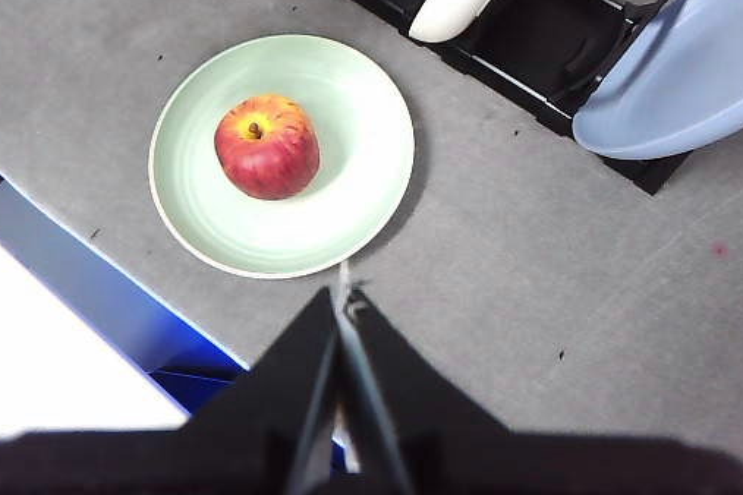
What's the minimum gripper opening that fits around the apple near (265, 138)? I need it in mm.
The apple near (265, 138): about 67 mm.
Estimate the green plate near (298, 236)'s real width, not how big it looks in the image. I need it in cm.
Maybe 19.8 cm.
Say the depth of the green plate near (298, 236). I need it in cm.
About 48.4 cm.
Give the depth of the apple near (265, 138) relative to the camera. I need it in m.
Around 0.447 m.
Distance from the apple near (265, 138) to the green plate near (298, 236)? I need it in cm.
My estimate is 8.1 cm.
